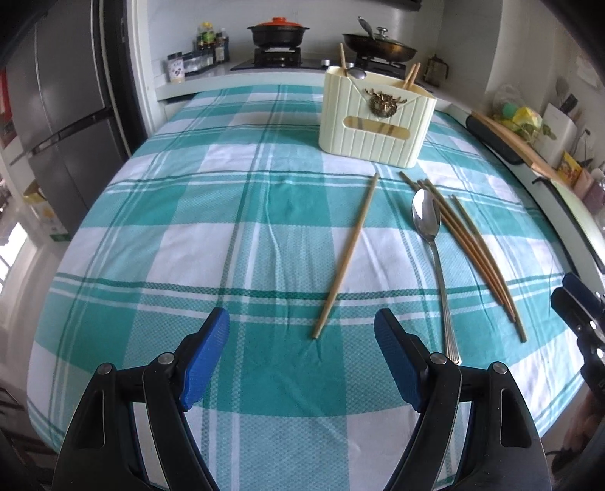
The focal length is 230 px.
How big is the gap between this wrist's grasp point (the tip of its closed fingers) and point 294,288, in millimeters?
62

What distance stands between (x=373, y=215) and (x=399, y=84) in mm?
277

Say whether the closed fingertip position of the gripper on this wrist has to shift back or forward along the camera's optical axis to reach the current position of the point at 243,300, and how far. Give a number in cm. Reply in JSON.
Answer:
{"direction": "forward", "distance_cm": 5.2}

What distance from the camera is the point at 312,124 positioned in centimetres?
40.8

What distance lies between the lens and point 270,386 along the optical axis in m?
0.141

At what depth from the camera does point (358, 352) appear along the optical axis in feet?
0.523

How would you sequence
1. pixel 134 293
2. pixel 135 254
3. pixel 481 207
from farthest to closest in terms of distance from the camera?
pixel 481 207
pixel 135 254
pixel 134 293

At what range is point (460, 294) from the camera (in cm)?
19.3

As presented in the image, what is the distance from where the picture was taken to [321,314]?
0.583 feet

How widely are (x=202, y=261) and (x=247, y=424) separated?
0.145 meters

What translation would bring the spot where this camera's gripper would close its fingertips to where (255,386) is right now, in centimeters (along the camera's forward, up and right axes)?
(1.0, -6.0, -3.1)

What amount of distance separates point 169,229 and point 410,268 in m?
0.252

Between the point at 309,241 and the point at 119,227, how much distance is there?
0.234 meters

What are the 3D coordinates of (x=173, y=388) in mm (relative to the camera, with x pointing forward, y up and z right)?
(60, -47, -43)

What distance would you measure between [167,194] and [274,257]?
0.577 feet

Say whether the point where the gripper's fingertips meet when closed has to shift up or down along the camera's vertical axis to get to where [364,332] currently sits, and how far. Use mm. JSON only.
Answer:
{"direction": "down", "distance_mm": 29}

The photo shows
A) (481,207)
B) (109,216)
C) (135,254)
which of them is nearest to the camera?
(135,254)

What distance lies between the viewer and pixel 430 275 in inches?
8.08

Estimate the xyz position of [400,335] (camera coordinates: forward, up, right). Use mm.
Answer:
(88, -36, 42)

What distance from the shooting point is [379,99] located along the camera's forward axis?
247mm

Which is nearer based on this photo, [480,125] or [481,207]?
[481,207]

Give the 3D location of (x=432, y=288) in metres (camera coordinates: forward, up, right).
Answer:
(0.196, -0.037, 0.126)

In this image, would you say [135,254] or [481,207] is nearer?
[135,254]

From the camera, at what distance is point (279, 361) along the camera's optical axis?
15.3 centimetres

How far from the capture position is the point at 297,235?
0.228 metres

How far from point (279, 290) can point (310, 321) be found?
1.47 inches

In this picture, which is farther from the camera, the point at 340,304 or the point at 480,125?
the point at 480,125
